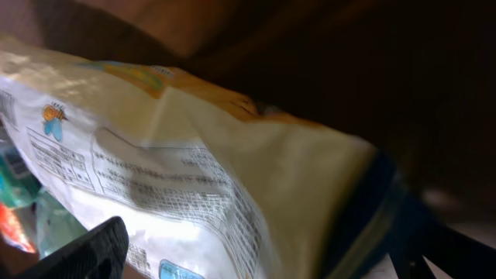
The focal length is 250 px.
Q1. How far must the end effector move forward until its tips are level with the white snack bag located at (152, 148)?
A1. I'd say 10mm.

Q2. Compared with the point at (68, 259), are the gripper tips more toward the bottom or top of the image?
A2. The gripper tips are nearer the top of the image than the point at (68, 259).

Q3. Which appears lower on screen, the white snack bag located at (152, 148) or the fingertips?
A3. The fingertips are lower in the picture.

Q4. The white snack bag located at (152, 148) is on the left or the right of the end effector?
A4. Should be left.

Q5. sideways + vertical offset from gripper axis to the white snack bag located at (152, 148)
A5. Shift 34mm to the left and 29mm up.

